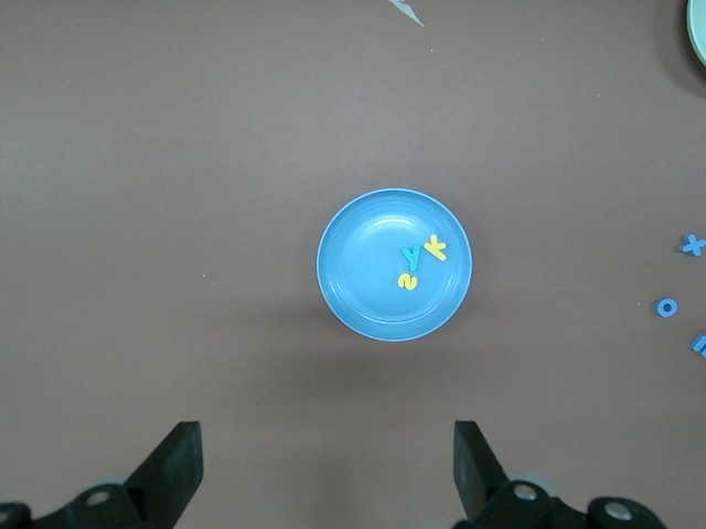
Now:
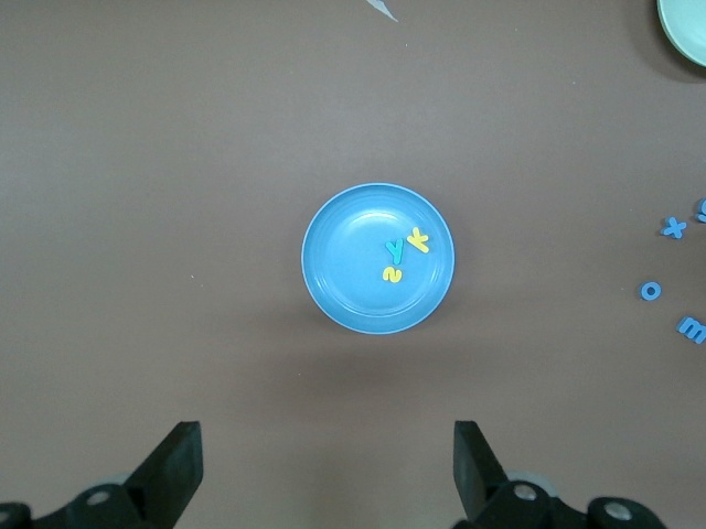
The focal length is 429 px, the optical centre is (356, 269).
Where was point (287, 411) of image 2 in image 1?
[294, 415]
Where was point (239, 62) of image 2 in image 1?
[262, 60]
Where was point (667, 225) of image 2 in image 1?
[687, 242]
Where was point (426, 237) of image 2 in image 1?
[443, 245]
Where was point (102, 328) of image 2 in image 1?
[109, 325]
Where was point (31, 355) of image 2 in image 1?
[36, 349]
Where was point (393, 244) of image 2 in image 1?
[410, 250]
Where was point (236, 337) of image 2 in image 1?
[246, 339]
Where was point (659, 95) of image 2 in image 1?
[684, 111]
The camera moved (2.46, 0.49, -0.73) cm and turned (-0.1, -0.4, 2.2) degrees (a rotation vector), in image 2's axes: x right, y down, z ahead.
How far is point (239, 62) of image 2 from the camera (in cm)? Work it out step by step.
Same point in image 1: (262, 60)
Lens distortion: small
Without the rotation = (262, 60) rotated by (0.1, 0.4, -2.2) degrees = (257, 63)
Shift in x = 257 - 239 = 18 px
Pixels from centre = 257 - 356 = -99 px
Depth = (focal length * move right - pixels from centre * move ahead) / shift = (429 * 2.46 - (-99) * (-0.73)) / 18 = (1055.34 - 72.27) / 18 = 983.07 / 18 = 54.6 cm
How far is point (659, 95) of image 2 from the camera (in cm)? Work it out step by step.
Same point in image 1: (684, 111)
Lens distortion: small
Without the rotation = (684, 111) rotated by (0.1, 0.4, -2.2) degrees = (683, 97)
Shift in x = 683 - 659 = 24 px
Pixels from centre = 683 - 356 = 327 px
Depth = (focal length * move right - pixels from centre * move ahead) / shift = (429 * 2.46 - 327 * (-0.73)) / 24 = (1055.34 - (-238.71)) / 24 = 1294.05 / 24 = 53.9 cm
